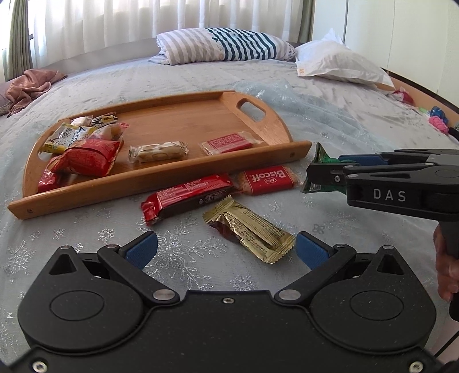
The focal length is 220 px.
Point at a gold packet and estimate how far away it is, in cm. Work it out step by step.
Pixel: (249, 229)
Endpoints: (213, 206), (286, 254)
Apparent size = sqrt((286 - 213)**2 + (254 - 206)**2) = 87 px
True size ~ 7.1 cm
Depth = focal length * true size / apparent size = 220 * 7.1 / 87 = 18.0 cm
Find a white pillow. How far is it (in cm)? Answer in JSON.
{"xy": [341, 63], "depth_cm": 79.9}
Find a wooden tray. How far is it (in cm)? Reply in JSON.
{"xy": [184, 114], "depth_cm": 35.3}
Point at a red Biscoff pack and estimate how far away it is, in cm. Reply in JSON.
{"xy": [267, 179], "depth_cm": 22.5}
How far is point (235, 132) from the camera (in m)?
0.309
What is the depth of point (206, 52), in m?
0.993
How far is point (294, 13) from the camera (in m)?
1.391
